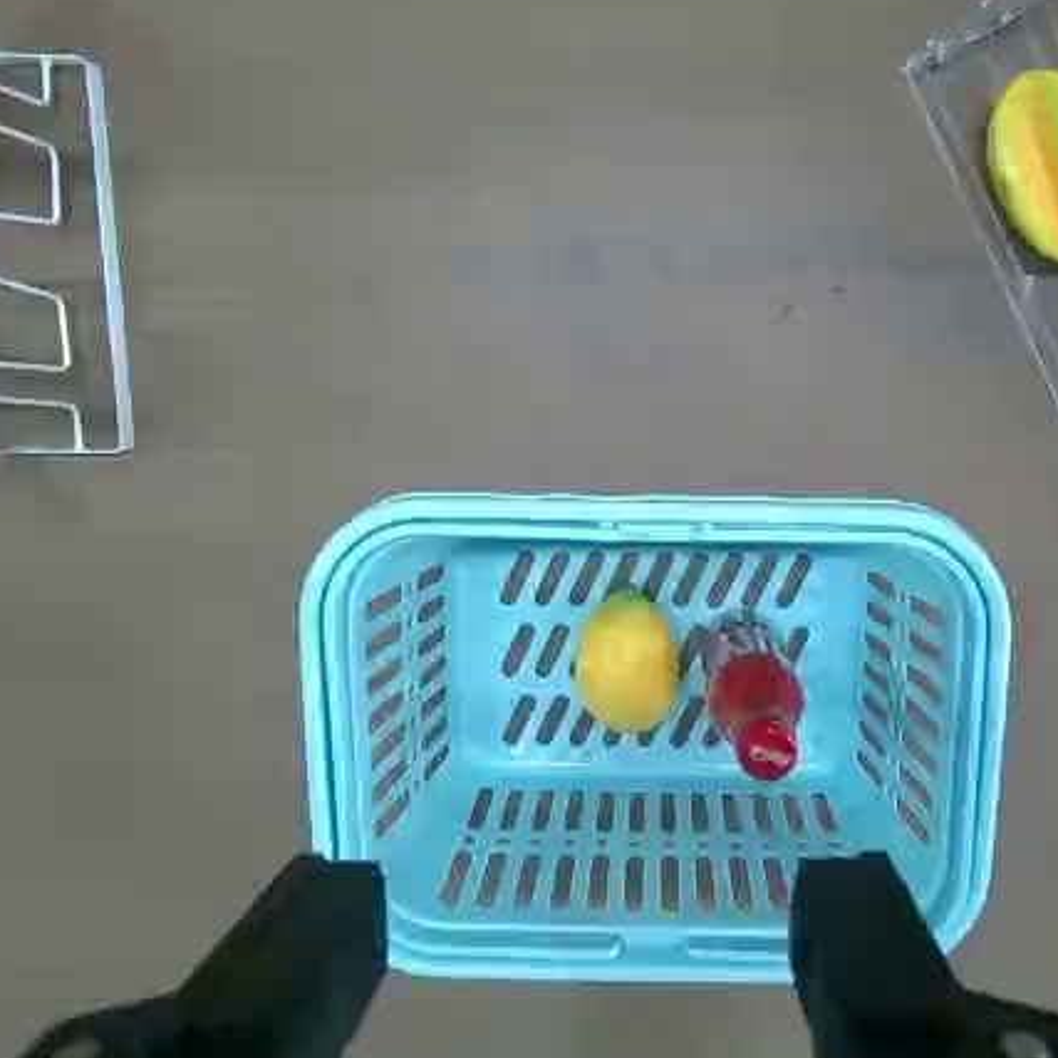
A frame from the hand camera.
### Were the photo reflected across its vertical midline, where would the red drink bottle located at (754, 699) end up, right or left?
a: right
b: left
b

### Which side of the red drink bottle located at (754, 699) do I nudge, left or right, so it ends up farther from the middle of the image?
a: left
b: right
a

